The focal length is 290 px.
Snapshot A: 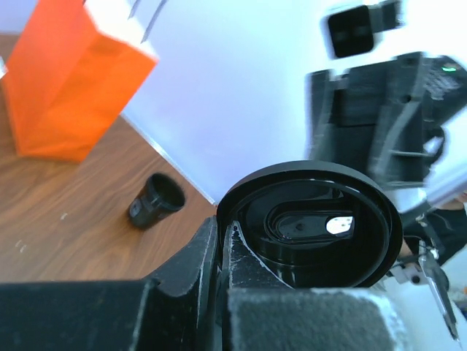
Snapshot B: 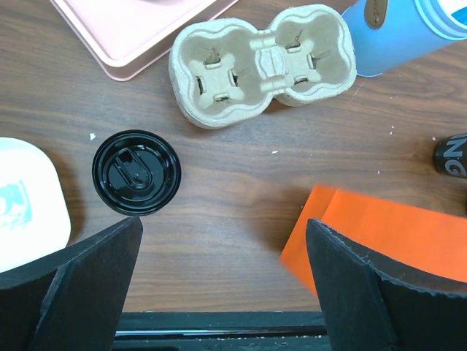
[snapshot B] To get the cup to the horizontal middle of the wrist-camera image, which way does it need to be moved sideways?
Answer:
Left
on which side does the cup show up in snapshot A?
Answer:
Left
